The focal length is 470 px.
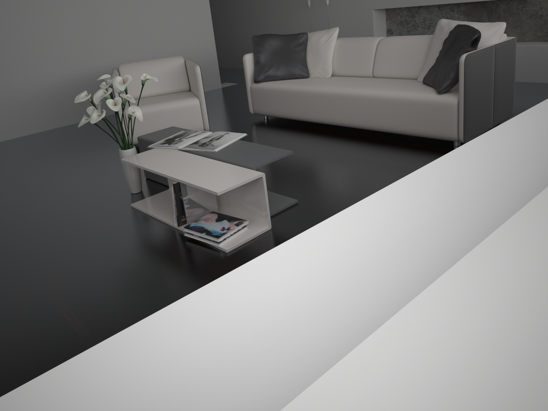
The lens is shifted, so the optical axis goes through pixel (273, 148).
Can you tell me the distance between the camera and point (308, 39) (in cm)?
467

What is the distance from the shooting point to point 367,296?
15.9 inches

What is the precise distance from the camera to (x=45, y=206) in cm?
310

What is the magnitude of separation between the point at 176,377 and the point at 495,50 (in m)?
3.52

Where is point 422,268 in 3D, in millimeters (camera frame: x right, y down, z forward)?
(137, 111, 436)

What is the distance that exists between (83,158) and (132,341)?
13.3ft

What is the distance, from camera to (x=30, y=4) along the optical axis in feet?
16.7

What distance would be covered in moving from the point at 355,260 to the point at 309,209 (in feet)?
7.13

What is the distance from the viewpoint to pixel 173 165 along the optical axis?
2618 mm

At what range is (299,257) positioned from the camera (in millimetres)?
479

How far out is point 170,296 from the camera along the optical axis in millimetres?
1962

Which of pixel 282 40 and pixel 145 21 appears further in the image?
pixel 145 21

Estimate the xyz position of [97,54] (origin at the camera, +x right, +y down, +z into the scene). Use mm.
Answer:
(-2118, -1133, 5643)

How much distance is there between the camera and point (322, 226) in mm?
538

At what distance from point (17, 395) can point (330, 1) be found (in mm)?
6863

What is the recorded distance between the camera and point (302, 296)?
1.37 feet

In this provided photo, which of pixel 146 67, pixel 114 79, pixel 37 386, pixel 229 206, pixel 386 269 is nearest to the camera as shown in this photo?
pixel 37 386

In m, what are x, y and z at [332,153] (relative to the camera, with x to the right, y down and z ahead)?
(0.43, 0.04, 3.49)

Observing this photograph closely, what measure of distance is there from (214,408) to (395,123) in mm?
3386

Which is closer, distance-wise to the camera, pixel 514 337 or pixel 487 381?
pixel 487 381

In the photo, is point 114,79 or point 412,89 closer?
point 114,79

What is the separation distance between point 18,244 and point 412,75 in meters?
3.12

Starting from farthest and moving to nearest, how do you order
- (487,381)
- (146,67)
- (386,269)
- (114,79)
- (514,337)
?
(146,67), (114,79), (386,269), (514,337), (487,381)
